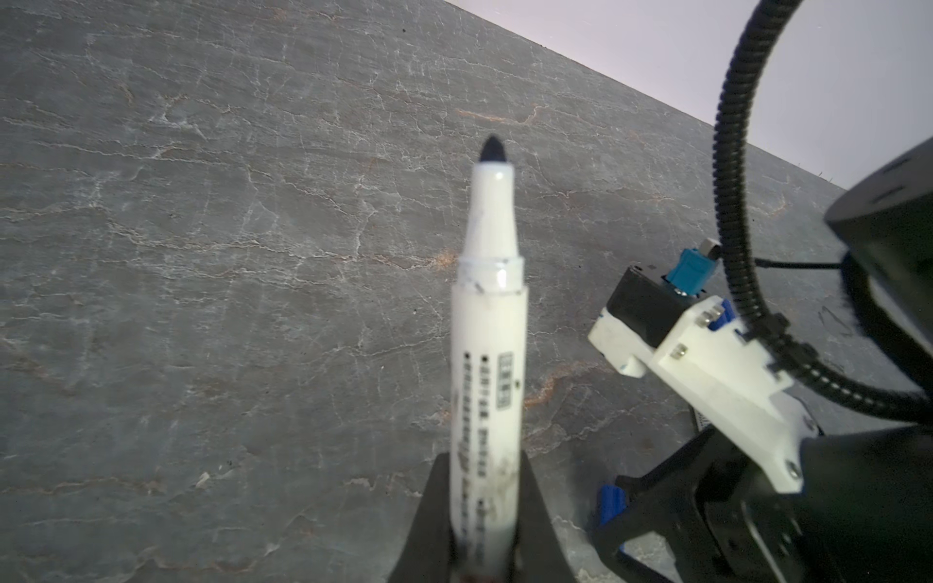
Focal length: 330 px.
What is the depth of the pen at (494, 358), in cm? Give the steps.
Real size ≈ 1.3 cm
Opposite edges: (451, 358), (525, 359)
Apparent size = √((525 - 451)² + (359 - 358)²) = 74 px
Distance from the camera = focal length · real size / apparent size = 330 · 1.3 / 74 = 5.8 cm
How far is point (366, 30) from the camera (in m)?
0.34
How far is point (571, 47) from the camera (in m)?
0.45
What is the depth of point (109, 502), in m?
0.14
